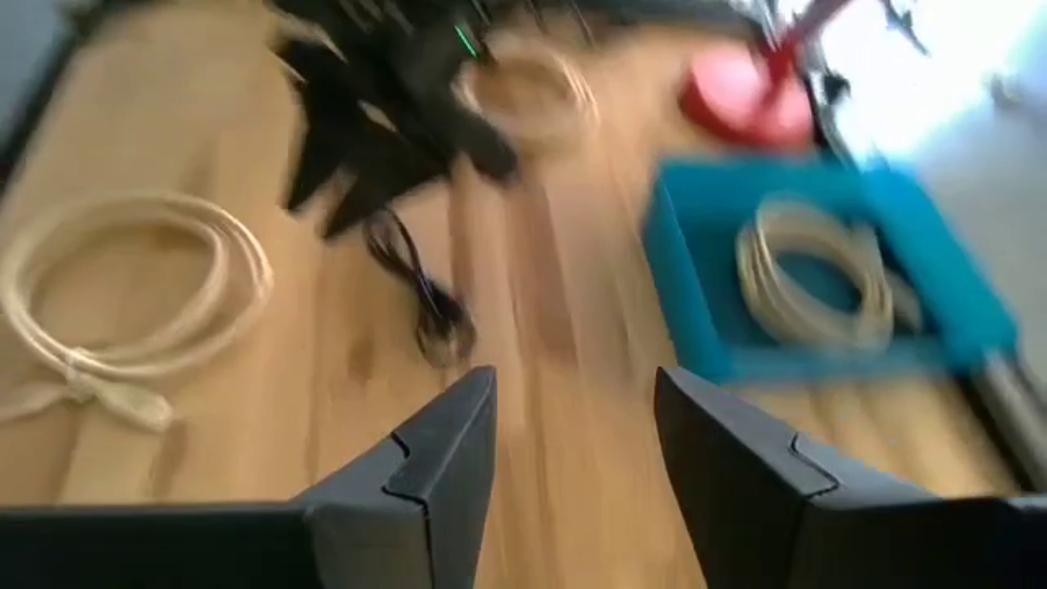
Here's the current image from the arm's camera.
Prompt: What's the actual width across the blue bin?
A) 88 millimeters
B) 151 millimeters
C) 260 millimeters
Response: C

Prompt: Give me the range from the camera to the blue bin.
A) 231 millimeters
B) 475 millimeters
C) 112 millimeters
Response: B

